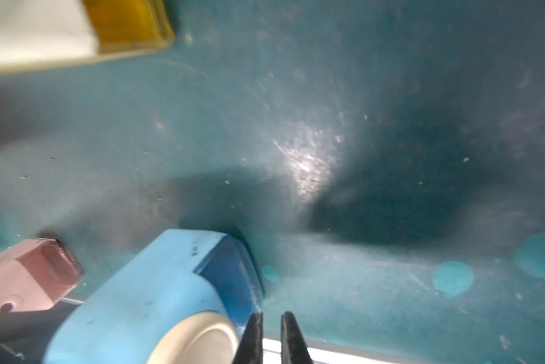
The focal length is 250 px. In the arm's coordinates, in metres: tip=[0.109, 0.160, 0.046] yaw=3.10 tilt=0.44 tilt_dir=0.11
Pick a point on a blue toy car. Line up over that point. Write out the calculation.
Blue toy car: pixel (231, 273)
Where the gripper would land: (296, 259)
Error right in the picture: about -0.028 m
Error up in the picture: about -0.005 m
Picture right, in the arm's axes = (cos(yaw), sin(yaw)) = (cos(3.10), sin(3.10)) = (-0.999, 0.042)
Picture up, in the arm's axes = (-sin(yaw), cos(yaw)) = (-0.042, -0.999)
Move = error right * picture right + error up * picture up = -0.028 * (-0.999, 0.042) + (-0.005) * (-0.042, -0.999) = (0.028, 0.004) m
New position = tip + move = (0.109, 0.160) + (0.028, 0.004) = (0.137, 0.164) m
Distance to move = sqrt(0.028^2 + 0.004^2) = 0.028 m
Lined up before moving (within 0.02 m)? 0.028 >= 0.02, so no
